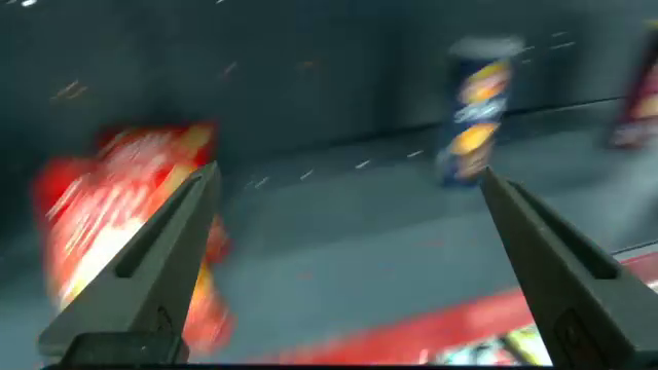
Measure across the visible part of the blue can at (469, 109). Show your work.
Real span ≈ 19.8 cm
Opposite edges: (448, 184), (489, 39)
Span in the image = √((489 − 448)² + (184 − 39)²) = 151 px
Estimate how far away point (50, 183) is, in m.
0.321
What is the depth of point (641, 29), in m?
0.593
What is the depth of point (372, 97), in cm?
52.6
